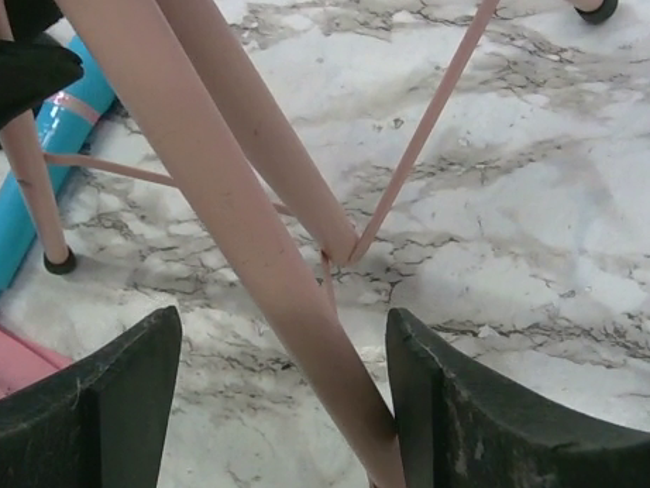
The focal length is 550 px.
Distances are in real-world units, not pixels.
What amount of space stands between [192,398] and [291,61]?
227 mm

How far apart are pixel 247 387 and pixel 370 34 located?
235 mm

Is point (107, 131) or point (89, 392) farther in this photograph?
point (107, 131)

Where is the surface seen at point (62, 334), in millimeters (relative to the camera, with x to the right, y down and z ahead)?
(-171, 59, 351)

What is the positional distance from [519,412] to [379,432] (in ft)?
0.189

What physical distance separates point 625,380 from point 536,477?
239 mm

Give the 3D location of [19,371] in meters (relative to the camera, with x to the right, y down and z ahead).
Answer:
(-0.195, 0.081, 0.340)

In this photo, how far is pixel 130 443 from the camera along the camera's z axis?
104 mm

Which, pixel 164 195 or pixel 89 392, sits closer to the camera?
pixel 89 392

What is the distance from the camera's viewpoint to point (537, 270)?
11.20 inches

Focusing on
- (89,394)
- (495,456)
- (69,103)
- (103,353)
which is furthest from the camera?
(69,103)

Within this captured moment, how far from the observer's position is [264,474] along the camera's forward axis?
287 millimetres

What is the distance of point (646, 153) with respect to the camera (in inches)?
11.38

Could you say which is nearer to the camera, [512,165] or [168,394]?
[168,394]

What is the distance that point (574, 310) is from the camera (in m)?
0.273

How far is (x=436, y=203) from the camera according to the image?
0.311 metres

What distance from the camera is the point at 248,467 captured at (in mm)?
291

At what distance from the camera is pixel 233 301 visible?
1.067 feet

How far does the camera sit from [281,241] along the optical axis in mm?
108

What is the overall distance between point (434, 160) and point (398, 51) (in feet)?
0.269

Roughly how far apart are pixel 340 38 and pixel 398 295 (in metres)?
0.180

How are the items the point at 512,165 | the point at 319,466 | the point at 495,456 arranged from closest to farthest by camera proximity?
the point at 495,456 → the point at 319,466 → the point at 512,165

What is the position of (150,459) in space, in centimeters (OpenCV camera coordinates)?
(-3.8, 4.6, 11.7)
